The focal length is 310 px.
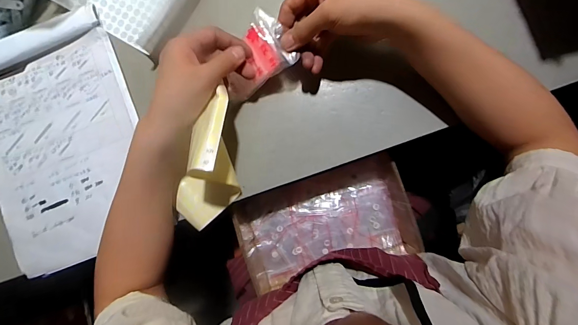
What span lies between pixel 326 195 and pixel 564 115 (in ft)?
1.02

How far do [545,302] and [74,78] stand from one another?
0.54 m

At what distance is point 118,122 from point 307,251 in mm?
335

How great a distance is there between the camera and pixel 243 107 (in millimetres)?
412

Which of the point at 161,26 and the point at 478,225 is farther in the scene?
the point at 161,26

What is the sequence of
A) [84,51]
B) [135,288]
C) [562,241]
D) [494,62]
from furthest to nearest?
[84,51] > [135,288] > [494,62] > [562,241]

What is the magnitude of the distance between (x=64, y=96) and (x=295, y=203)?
0.36 m

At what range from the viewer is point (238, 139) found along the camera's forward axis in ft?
1.36

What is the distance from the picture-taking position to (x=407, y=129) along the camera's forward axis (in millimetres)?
399

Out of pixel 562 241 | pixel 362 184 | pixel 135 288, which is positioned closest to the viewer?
pixel 562 241

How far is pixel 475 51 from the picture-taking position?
296 millimetres

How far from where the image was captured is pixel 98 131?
422 millimetres

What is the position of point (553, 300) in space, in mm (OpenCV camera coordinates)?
(174, 91, 206)

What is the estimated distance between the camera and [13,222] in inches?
16.53

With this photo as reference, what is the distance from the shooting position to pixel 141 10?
429 millimetres

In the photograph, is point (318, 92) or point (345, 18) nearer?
point (345, 18)

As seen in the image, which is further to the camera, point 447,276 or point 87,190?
point 87,190

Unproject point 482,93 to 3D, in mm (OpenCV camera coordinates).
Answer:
(206, -74, 333)

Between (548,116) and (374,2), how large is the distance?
0.728 ft

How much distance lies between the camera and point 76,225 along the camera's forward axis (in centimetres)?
41.8

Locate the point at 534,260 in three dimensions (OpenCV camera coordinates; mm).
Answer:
(200, 80, 256)

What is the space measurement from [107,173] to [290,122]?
0.26 m

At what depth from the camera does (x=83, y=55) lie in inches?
16.43
